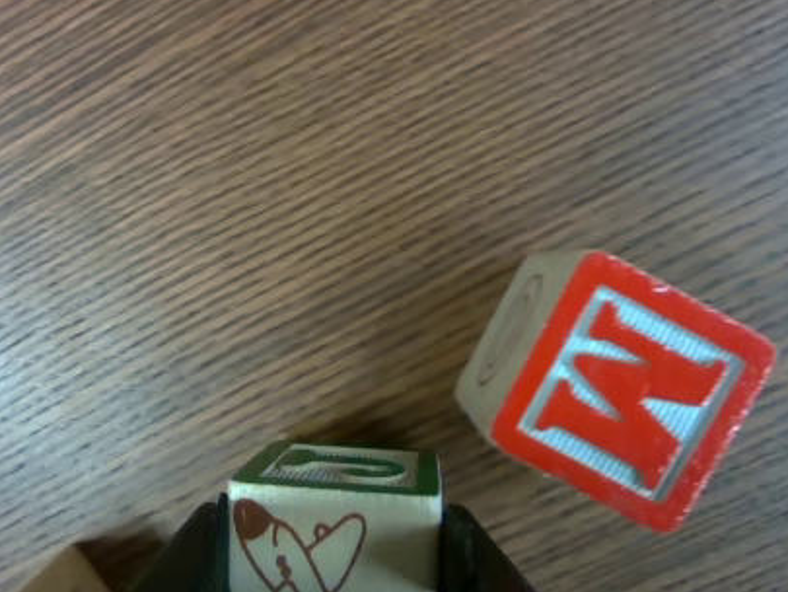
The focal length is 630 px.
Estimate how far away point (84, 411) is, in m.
0.119
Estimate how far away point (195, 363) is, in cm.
11.8
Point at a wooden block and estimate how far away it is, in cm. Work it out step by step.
Pixel: (333, 507)
Edge pixels: (230, 549), (436, 549)
Size in the image = 436 − 230 = 206 px
Physical size ≈ 2.9 cm
Depth = focal length × physical size / size in the image = 630 × 2.9 / 206 = 8.9 cm
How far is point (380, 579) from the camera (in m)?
0.087
